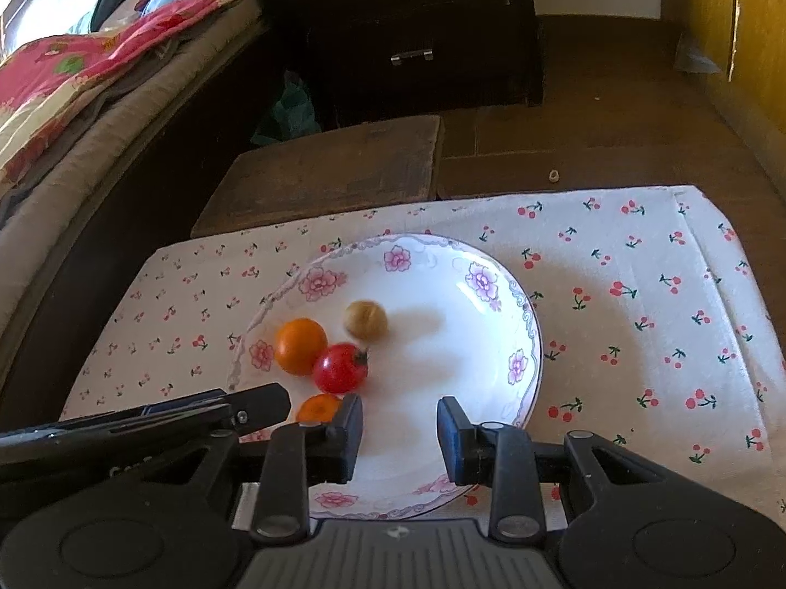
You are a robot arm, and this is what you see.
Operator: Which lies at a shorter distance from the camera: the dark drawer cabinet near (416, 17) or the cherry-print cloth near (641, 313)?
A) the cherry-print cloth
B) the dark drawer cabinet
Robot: A
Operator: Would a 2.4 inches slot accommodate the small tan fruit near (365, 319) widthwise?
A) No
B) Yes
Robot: B
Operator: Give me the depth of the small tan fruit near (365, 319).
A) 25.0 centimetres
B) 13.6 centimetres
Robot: A
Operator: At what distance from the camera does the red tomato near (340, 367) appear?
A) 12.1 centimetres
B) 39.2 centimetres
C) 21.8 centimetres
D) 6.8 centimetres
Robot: C
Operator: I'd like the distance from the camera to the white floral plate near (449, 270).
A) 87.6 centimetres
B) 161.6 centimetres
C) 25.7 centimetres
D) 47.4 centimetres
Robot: C
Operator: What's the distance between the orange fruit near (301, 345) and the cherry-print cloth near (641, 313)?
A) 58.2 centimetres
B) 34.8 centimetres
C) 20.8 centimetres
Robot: C
